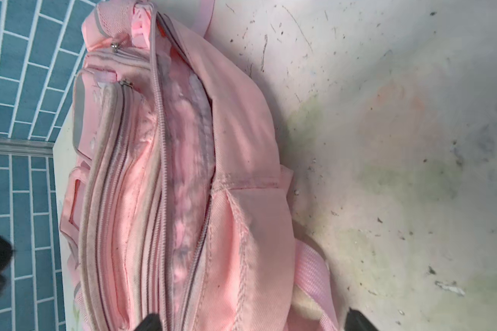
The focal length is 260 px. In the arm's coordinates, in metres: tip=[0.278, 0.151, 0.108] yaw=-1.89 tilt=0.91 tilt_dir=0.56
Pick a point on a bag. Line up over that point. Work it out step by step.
Bag: pixel (176, 227)
Spot straight below the gripper: (353, 270)
Error right in the image ~ -0.064 m
Error up in the image ~ 0.027 m
Image right, in the arm's axes = (cos(yaw), sin(yaw)) = (cos(-1.89), sin(-1.89)) = (-0.314, -0.949)
Image up, in the arm's axes = (-sin(yaw), cos(yaw)) = (0.949, -0.314)
Move = error right * image right + error up * image up = -0.064 * (-0.314, -0.949) + 0.027 * (0.949, -0.314) = (0.046, 0.052) m
New position = tip + move = (0.278, 0.151) + (0.046, 0.052) = (0.324, 0.203) m
Distance to move = sqrt(0.046**2 + 0.052**2) = 0.069 m
Lined up before moving (within 0.02 m)? 0.069 >= 0.02, so no
